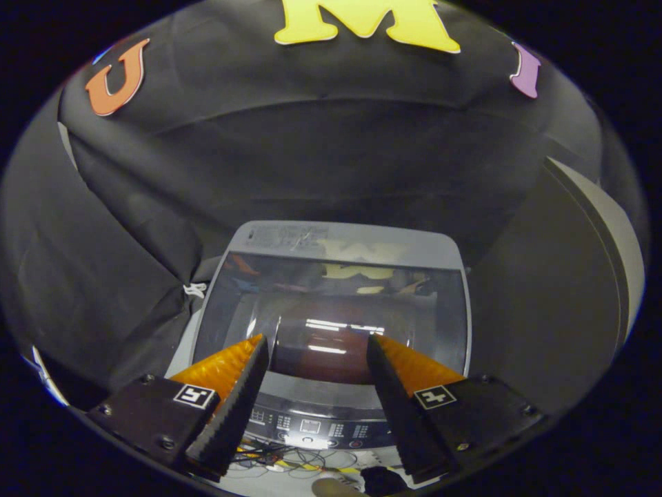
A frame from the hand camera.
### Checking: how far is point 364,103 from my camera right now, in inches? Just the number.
8.0

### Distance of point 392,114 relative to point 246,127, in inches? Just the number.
7.2

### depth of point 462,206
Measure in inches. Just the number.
14.5

